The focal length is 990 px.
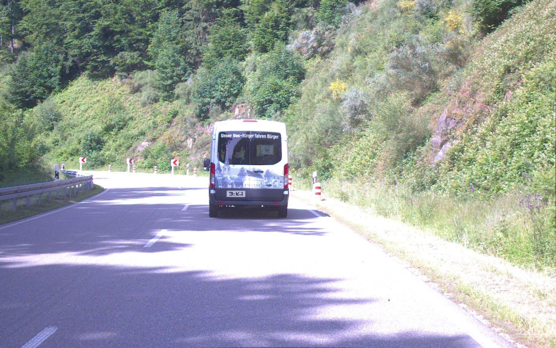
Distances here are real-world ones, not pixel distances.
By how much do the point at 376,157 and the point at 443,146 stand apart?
11528 millimetres

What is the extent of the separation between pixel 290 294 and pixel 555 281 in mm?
3829

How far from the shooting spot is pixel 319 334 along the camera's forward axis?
8.63 m

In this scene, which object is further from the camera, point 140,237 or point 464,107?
point 464,107

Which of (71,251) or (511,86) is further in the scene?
(511,86)

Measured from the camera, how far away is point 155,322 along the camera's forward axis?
917 cm

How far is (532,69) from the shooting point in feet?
92.6

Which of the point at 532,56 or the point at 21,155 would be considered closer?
the point at 532,56

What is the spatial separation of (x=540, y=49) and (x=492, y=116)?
2.39 metres

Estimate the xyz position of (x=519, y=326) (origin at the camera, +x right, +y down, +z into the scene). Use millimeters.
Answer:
(2242, 1424, 9137)

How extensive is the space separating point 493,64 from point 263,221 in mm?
11866

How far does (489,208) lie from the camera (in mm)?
21444

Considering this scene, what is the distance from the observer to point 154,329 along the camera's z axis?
8.77 metres

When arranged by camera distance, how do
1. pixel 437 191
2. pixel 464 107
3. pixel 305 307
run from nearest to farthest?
pixel 305 307 → pixel 437 191 → pixel 464 107

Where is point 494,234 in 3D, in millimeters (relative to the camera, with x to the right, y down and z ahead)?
(3816, 1104, 17329)

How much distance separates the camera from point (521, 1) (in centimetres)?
4034

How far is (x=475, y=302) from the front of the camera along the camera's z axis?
416 inches

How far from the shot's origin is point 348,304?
10.4m

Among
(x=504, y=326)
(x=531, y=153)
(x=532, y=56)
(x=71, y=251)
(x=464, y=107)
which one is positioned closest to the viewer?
(x=504, y=326)

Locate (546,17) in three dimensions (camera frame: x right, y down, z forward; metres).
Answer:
(8.82, -4.94, 32.32)

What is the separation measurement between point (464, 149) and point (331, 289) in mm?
18192

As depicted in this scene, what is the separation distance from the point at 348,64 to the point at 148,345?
6663 cm

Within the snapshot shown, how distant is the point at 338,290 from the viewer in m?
11.4
